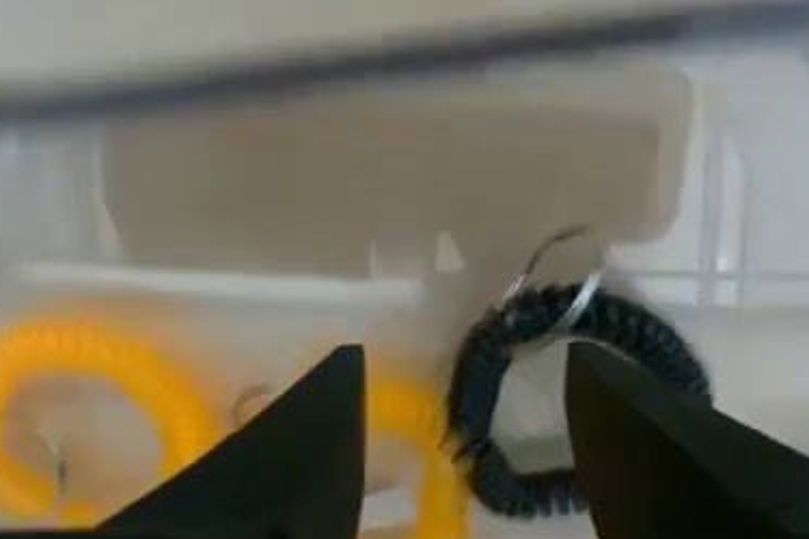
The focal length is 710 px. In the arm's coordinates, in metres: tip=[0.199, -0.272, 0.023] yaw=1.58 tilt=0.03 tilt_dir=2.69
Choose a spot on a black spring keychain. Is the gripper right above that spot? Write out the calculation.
Black spring keychain: pixel (557, 309)
Spot straight below the gripper: (463, 297)
Error right in the image ≈ 0.020 m
Error up in the image ≈ -0.003 m
Image right, in the arm's axes = (cos(yaw), sin(yaw)) = (cos(1.58), sin(1.58)) = (-0.009, 1.000)
Image up, in the arm's axes = (-sin(yaw), cos(yaw)) = (-1.000, -0.009)
Move = error right × image right + error up × image up = 0.020 × (-0.009, 1.000) + (-0.003) × (-1.000, -0.009) = (0.003, 0.020) m
Goal = tip + move = (0.199, -0.272) + (0.003, 0.020) = (0.202, -0.252) m
Length of the move = √(0.003² + 0.020²) = 0.02022 m
Lined up (within 0.02 m)? 0.02022 ≥ 0.02, so no
